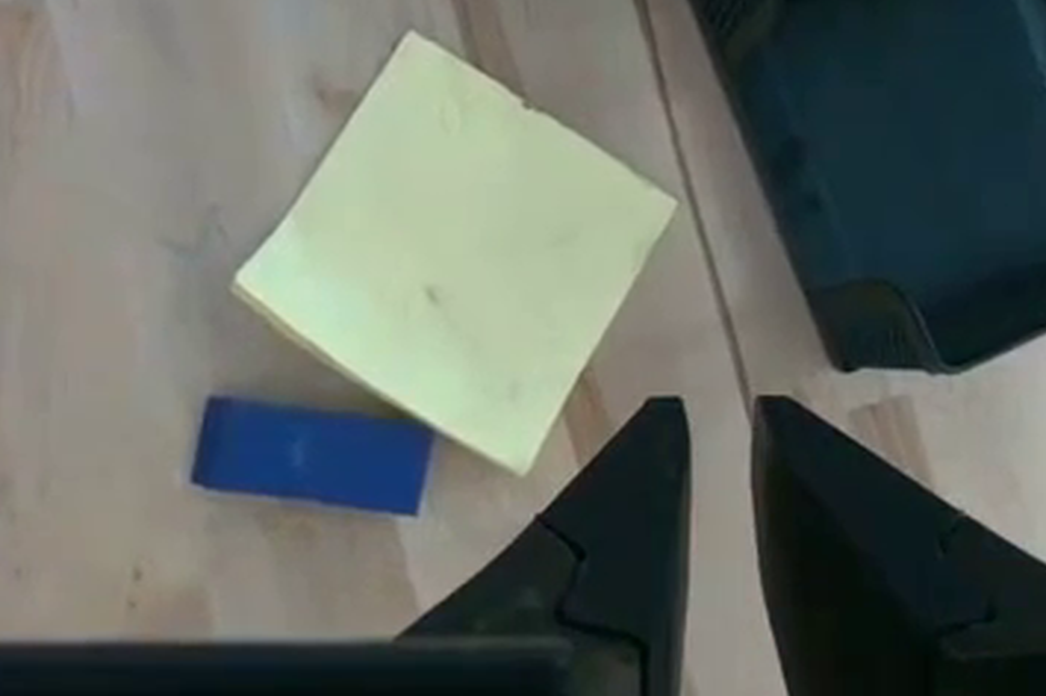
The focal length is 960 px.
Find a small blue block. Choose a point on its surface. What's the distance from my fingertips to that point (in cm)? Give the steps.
Where the fingertips would meet: at (736, 447), depth ~ 10.9 cm
Small blue block: at (313, 458), depth ~ 21.0 cm
Ahead = object depth - fingertip depth = 21.0 - 10.9 = 10.1 cm
Right of the fingertips ~ -8.3 cm
Down from the fingertips ~ 2.0 cm
Total distance = sqrt(ahead**2 + right**2 + down**2) = sqrt(10.1**2 + (-8.3)**2 + 2.0**2) = 13.2 cm
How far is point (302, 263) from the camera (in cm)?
21.4
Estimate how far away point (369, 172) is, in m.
0.22
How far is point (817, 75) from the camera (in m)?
0.24
